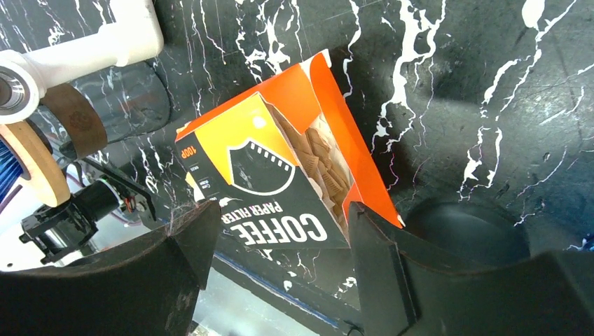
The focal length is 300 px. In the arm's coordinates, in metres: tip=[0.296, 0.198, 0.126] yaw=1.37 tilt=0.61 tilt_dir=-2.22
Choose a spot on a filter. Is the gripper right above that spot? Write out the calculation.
Filter: pixel (11, 169)
Spot straight below the gripper: (364, 120)
Gap right in the image: about -0.231 m
Gap up in the image: about -0.039 m
Image right, in the arm's axes = (cos(yaw), sin(yaw)) = (cos(1.37), sin(1.37)) = (0.199, 0.980)
Image up, in the arm's axes = (-sin(yaw), cos(yaw)) = (-0.980, 0.199)
Move = gap right * image right + gap up * image up = -0.231 * (0.199, 0.980) + (-0.039) * (-0.980, 0.199) = (-0.008, -0.234) m
New position = tip + move = (0.296, 0.198) + (-0.008, -0.234) = (0.288, -0.036) m
Length of the move = sqrt((-0.008)^2 + (-0.234)^2) = 0.234 m
Lined up (within 0.02 m)? 0.234 >= 0.02, so no
